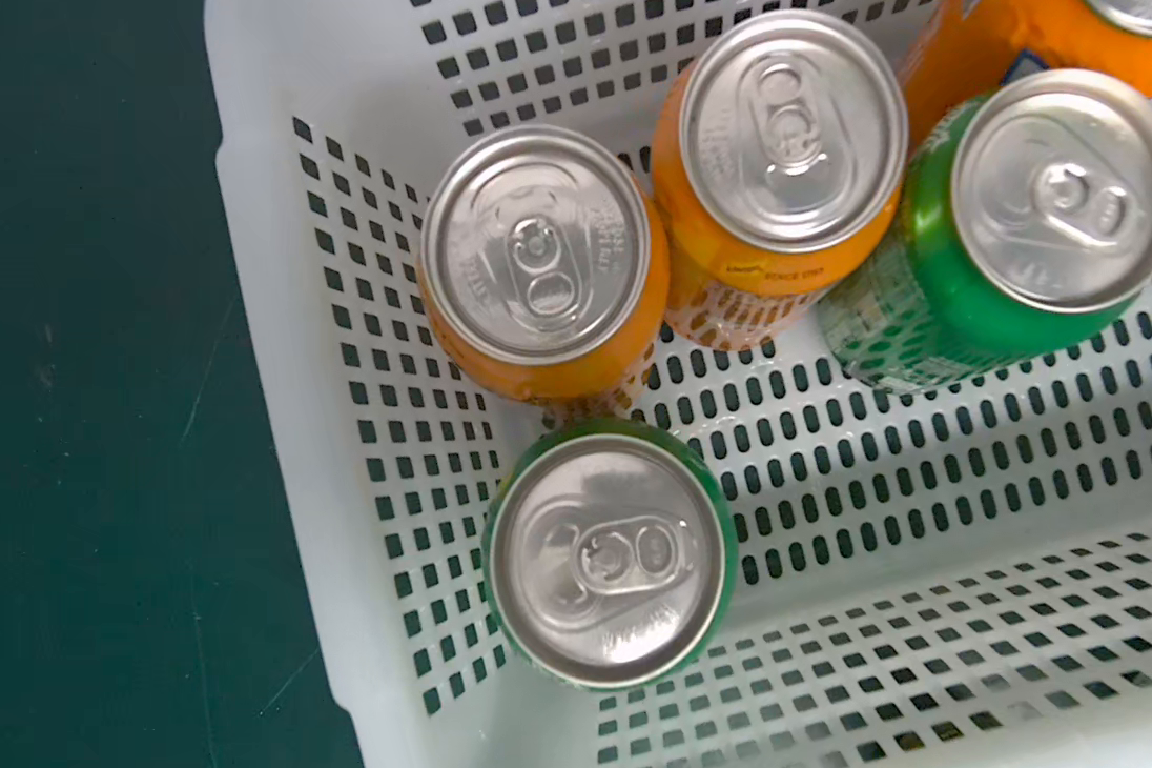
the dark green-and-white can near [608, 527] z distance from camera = 165 mm
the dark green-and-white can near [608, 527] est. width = 57 mm
